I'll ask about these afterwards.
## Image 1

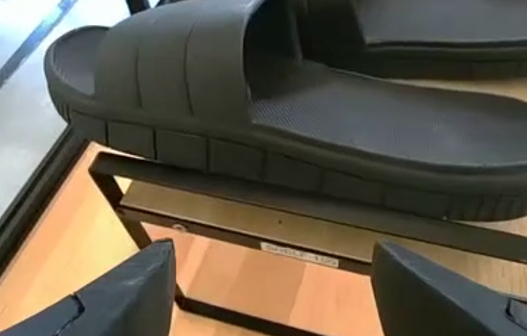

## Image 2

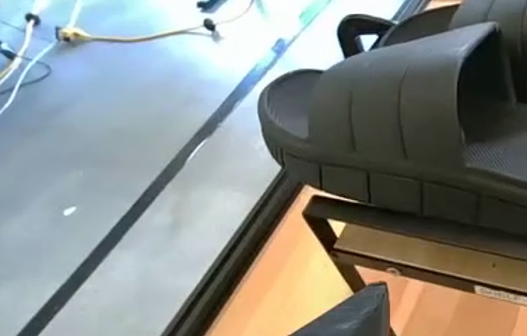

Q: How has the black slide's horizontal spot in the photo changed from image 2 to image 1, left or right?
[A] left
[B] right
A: A
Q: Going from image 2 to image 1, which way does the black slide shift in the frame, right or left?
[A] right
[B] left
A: B
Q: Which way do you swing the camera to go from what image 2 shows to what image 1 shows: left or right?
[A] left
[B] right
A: B
